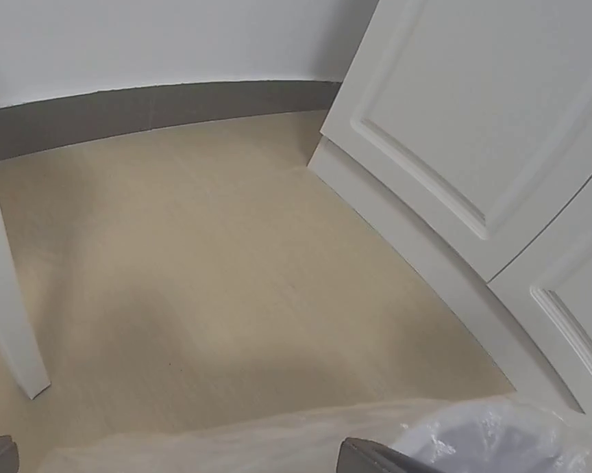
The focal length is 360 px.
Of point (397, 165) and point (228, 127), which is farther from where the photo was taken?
point (228, 127)

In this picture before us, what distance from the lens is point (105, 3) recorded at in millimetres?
419

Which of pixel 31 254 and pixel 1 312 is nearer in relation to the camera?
pixel 1 312

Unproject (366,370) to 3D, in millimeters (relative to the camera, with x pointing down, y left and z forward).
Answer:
(172, -99, 461)

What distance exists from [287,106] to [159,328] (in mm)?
728

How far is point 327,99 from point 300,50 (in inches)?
9.04

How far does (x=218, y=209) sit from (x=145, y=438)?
1.192 feet

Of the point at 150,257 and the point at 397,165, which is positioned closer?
the point at 150,257

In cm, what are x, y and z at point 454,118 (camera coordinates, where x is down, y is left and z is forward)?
(-17.8, -24.8, 54.1)

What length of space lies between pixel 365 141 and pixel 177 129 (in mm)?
364

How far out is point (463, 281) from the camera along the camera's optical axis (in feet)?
1.992

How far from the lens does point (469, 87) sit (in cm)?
51.2

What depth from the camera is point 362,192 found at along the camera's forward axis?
0.696 meters

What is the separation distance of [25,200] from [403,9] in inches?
25.41

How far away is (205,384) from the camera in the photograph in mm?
349

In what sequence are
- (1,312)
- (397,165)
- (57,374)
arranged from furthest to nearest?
(397,165), (57,374), (1,312)

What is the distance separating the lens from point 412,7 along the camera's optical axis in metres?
0.519

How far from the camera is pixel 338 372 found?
0.439m

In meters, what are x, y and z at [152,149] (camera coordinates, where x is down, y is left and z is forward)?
(-0.165, 0.253, 0.602)

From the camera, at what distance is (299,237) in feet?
1.939

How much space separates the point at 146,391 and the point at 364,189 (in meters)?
0.526

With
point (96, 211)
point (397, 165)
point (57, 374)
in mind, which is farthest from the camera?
point (397, 165)

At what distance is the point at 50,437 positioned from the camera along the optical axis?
23.4 cm
